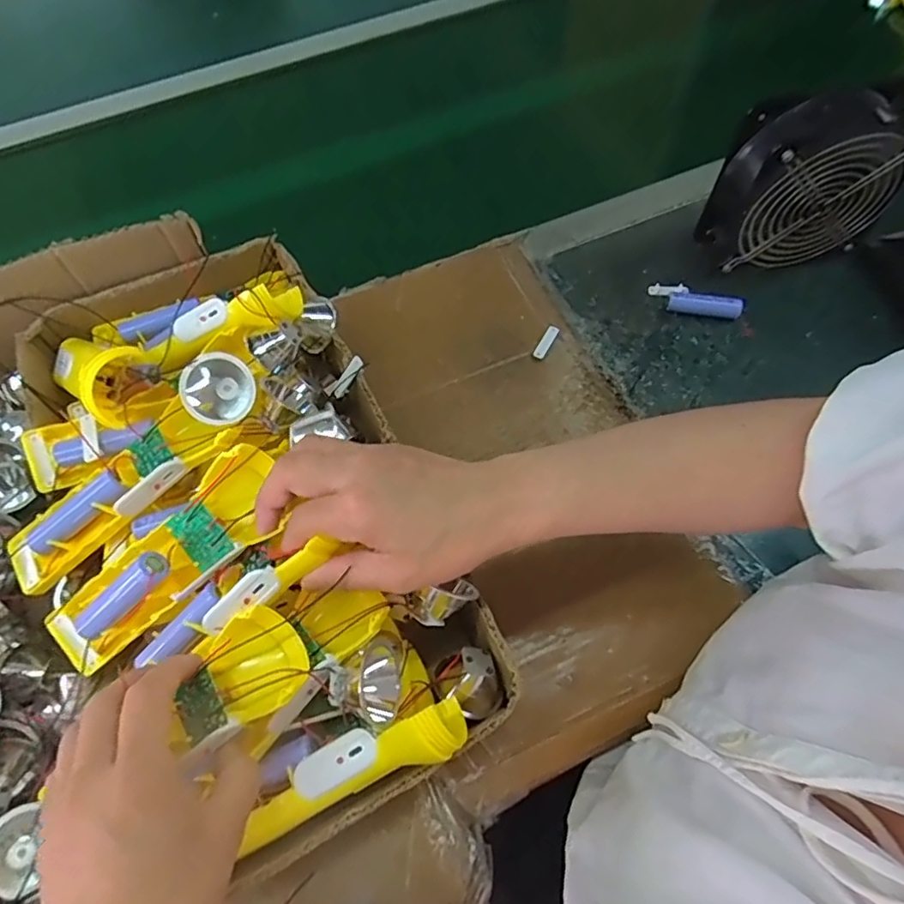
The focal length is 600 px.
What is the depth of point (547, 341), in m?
0.57
